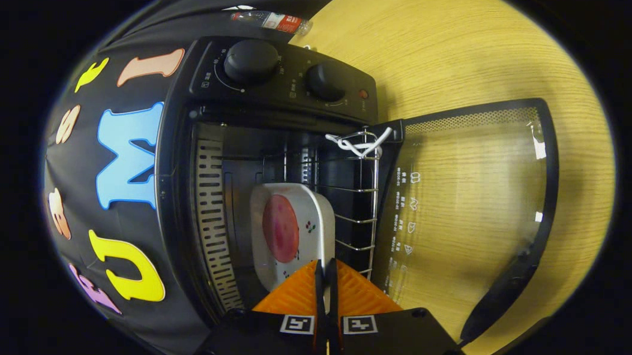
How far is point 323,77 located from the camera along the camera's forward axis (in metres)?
0.126

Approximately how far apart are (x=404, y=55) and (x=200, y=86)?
7.62 inches

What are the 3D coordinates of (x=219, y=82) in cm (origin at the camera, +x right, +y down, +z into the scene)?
(-6.2, -7.0, 10.1)

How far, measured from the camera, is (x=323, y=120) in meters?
0.145

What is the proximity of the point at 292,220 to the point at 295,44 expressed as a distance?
0.483 m

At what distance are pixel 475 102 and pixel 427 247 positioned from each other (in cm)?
14.4

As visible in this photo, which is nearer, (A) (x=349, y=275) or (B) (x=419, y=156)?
(A) (x=349, y=275)

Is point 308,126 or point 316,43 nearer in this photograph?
point 308,126

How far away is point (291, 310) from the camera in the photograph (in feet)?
0.244

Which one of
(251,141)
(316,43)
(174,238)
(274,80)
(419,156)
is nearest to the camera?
(174,238)

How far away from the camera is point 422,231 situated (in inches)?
5.62

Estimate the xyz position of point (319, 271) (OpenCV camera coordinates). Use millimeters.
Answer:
(1, 71, 116)

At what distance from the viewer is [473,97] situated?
10.5cm

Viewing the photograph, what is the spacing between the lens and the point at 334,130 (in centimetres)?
15.1

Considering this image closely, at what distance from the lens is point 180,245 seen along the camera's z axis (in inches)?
3.86

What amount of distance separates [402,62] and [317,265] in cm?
23.2

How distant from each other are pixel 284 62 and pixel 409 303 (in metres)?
0.270

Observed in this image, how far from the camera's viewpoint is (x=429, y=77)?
136 mm

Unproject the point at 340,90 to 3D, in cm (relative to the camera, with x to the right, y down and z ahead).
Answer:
(1.7, -7.6, 13.4)

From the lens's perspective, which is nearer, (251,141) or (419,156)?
(419,156)

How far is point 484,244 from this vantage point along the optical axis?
0.095 meters

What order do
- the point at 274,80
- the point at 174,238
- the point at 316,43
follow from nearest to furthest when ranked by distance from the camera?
1. the point at 174,238
2. the point at 274,80
3. the point at 316,43

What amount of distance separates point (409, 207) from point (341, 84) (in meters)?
0.128
